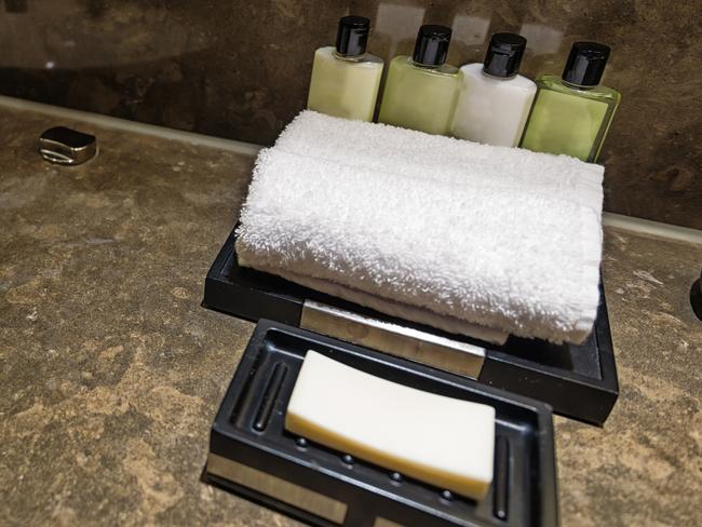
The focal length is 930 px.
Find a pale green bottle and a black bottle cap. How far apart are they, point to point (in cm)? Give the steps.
Pale green bottle: pixel (572, 107), depth ≈ 47.9 cm
Black bottle cap: pixel (585, 64), depth ≈ 45.9 cm
Difference across the image ≈ 1.8 cm
Depth difference = 47.9 − 45.9 = 2.0 cm
Distance = √(difference across the image² + depth difference²) = √(1.8² + 2.0²) = 2.7 cm
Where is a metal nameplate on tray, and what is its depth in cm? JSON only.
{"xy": [393, 339], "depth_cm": 42.1}
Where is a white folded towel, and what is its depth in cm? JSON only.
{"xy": [431, 228], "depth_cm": 40.9}
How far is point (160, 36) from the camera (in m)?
0.541
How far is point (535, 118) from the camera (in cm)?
49.1
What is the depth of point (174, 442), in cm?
38.9
